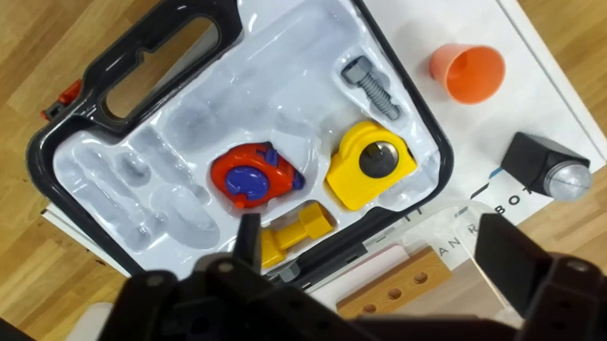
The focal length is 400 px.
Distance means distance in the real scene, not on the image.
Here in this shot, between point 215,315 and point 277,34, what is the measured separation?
214 millimetres

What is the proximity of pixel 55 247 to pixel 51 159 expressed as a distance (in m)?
0.259

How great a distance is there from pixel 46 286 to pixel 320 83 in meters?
0.480

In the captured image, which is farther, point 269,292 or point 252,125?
point 252,125

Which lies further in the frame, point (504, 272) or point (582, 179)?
point (582, 179)

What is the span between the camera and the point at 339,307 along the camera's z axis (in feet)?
1.282

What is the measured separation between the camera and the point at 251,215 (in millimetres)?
150

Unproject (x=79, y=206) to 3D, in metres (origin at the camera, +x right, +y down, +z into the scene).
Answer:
(-0.181, 0.029, 0.319)

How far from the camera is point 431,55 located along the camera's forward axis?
32.2 cm

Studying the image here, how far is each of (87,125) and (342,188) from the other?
7.79 inches

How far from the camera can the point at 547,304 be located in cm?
9.2

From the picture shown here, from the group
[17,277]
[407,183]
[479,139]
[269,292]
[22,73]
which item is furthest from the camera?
[17,277]

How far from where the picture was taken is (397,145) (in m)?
0.292

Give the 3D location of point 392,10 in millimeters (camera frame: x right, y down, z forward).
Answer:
(67, -121, 306)

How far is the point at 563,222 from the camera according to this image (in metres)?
0.517

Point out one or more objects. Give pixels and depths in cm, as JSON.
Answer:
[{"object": "red-and-blue toy", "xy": [270, 185], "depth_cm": 30.8}, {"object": "yellow tape-measure-like toy", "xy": [356, 183], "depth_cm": 29.7}]

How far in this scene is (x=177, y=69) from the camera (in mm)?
297

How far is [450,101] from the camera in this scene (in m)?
0.340
